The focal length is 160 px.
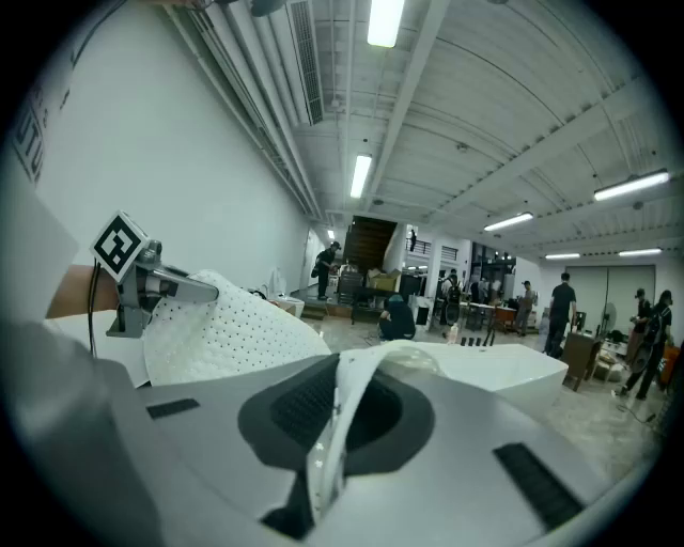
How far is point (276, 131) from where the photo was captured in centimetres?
143.8

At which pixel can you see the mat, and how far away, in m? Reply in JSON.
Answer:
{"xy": [224, 331], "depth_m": 0.224}

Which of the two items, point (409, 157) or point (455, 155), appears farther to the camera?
point (409, 157)

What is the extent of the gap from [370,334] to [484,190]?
3268 mm

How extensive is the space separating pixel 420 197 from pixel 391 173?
972 mm

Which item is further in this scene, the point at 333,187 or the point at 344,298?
the point at 344,298

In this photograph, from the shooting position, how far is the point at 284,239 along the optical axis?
3.283 m

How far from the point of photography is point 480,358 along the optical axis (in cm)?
115.0

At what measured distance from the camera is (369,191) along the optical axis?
287.5cm

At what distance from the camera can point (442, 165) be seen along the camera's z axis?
75.47 inches

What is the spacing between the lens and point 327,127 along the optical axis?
163.4cm

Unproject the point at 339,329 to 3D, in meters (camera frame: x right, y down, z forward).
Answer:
(-0.105, 1.053, 3.045)

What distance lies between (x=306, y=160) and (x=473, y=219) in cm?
399.7

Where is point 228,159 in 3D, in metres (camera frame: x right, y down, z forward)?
(-1.282, -1.279, 1.307)

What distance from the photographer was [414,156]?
1913 millimetres

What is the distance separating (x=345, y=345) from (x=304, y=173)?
2.746 metres

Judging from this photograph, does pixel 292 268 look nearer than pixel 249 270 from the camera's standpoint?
No

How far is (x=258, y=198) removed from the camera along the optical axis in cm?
205.9
